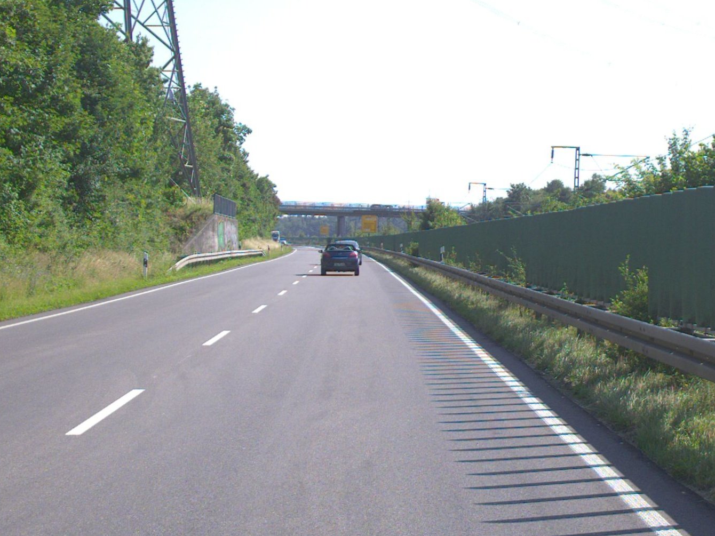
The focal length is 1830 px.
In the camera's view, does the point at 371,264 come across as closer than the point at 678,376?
No

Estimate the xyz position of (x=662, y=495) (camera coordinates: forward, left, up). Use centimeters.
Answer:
(1099, -184, -137)

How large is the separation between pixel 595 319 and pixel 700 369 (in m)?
7.50

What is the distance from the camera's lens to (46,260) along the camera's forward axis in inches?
2127

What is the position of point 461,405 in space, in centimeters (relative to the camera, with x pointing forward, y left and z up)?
(1702, -97, -127)

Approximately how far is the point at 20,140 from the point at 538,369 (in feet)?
105

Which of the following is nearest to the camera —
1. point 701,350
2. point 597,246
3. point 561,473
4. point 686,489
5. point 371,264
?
point 686,489

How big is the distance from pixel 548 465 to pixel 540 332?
15.4m

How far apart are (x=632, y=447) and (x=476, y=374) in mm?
7084

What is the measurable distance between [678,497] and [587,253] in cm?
1479

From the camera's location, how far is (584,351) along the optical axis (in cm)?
2290

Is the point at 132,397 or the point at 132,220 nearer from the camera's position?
the point at 132,397

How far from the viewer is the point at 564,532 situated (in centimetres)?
959

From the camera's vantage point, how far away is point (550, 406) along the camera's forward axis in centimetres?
1693

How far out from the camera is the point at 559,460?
1278 centimetres

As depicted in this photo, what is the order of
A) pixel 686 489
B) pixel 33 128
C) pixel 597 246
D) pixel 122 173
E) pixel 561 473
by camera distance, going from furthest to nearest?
1. pixel 122 173
2. pixel 33 128
3. pixel 597 246
4. pixel 561 473
5. pixel 686 489

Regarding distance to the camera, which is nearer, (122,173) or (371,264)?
(122,173)

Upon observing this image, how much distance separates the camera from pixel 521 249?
37216 mm

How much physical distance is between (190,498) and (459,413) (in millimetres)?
5693

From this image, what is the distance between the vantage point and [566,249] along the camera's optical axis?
28.3 m

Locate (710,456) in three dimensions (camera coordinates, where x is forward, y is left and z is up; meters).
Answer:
(12.10, -2.34, -1.25)

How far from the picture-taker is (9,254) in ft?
159

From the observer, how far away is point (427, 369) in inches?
846
